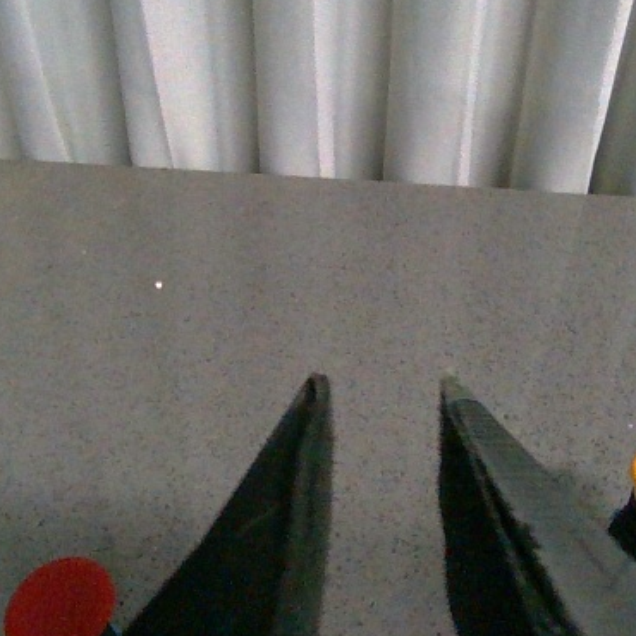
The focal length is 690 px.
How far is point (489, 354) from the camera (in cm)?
47.3
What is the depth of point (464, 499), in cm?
8.3
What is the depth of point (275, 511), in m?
0.070
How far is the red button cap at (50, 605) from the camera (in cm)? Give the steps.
Real size ≈ 3.6 cm
Opposite edges: (7, 605), (116, 605)
Apparent size = 116 − 7 = 109 px
Distance = focal length × real size ÷ apparent size = 690 × 3.6 ÷ 109 = 22.8 cm
